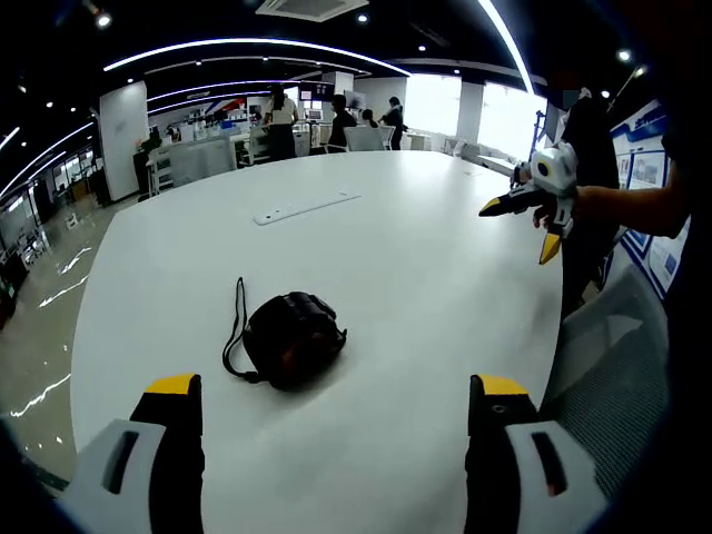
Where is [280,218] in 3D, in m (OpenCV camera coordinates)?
(-0.140, -0.114, 0.500)

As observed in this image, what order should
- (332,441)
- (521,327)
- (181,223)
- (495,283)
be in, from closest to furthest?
(332,441), (521,327), (495,283), (181,223)

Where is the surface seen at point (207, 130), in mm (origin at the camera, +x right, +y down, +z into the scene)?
(-2810, -2864, 3609)

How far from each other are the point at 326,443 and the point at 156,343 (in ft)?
0.793

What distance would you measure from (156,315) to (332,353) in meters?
0.262

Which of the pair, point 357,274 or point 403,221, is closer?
point 357,274

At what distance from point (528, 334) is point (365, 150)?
1.603 meters

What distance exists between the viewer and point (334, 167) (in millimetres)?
928

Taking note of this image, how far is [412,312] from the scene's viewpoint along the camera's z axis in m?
0.301

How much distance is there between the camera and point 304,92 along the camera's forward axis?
290.3 cm

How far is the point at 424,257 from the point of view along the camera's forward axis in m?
0.408

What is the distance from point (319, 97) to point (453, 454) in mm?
4190

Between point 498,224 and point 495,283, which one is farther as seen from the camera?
point 498,224

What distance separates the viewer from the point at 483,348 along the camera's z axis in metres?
0.251

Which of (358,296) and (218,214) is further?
(218,214)

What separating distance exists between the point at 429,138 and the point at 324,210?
5.654 m

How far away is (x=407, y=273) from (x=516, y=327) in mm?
199

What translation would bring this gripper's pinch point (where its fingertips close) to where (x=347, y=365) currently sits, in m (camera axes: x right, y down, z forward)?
(0.000, 0.042, 0.120)

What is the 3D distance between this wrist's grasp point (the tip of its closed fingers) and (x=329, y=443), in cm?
10.9

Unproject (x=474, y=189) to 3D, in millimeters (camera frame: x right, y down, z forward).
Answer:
(569, -352, 875)

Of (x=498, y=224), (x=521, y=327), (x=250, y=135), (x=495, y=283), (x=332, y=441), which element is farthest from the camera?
(x=250, y=135)

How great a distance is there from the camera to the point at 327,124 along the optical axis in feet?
11.231

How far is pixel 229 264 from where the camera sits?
14.23 inches

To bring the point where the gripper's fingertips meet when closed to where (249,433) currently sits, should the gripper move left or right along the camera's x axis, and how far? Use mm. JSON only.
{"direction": "left", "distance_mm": 90}

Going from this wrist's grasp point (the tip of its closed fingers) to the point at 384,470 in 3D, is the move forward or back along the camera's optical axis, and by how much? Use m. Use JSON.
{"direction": "forward", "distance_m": 0.031}

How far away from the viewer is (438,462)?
14.7 centimetres

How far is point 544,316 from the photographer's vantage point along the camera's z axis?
0.956ft
